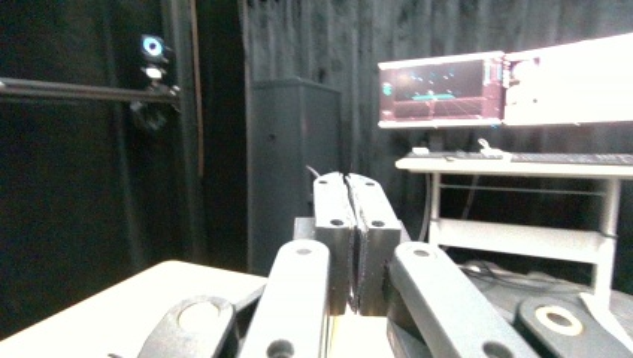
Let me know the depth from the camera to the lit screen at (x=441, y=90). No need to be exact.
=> 1.7 meters
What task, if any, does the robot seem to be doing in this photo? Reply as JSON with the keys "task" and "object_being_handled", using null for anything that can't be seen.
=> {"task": null, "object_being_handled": null}
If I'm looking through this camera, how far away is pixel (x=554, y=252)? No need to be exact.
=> 1.5 meters
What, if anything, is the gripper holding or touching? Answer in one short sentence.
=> The gripper doesn't appear to be holding anything; its fingers are closed together.
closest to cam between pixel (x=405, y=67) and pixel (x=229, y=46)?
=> Pixel (x=229, y=46)
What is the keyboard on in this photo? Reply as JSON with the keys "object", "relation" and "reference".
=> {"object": "keyboard", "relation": "on", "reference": "white desk"}
